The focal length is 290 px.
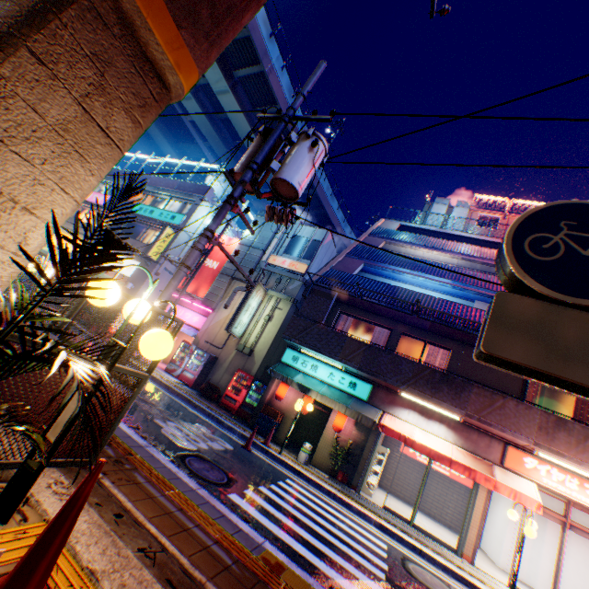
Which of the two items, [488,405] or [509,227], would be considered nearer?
[509,227]

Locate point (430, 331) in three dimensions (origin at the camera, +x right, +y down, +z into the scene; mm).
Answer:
(6097, 1674, 13227)

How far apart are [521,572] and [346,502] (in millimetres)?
8163

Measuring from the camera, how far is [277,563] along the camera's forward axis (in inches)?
159

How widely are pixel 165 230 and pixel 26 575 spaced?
20861 mm

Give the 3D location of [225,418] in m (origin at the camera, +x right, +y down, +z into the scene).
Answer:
(-2.96, 5.27, 12.54)

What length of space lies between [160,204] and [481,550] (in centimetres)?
2939

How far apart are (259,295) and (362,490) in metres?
11.0

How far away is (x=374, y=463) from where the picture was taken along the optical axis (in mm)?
13859

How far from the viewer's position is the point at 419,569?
745 centimetres

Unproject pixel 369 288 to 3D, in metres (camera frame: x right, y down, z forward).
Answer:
(3.63, -0.29, 14.24)

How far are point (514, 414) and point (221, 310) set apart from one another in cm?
1557

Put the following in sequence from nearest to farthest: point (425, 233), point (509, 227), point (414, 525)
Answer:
point (509, 227)
point (414, 525)
point (425, 233)

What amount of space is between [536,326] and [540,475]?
12764mm

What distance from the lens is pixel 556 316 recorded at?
3.87ft

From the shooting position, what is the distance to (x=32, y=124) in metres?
2.76

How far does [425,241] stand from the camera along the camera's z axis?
1908cm

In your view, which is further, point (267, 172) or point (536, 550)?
point (536, 550)

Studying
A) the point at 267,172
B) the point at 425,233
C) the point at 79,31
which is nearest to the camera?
the point at 79,31

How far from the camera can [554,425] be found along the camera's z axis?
376 inches

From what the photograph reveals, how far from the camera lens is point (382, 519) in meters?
9.46

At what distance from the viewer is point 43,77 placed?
2729 mm

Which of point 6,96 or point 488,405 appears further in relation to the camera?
point 488,405
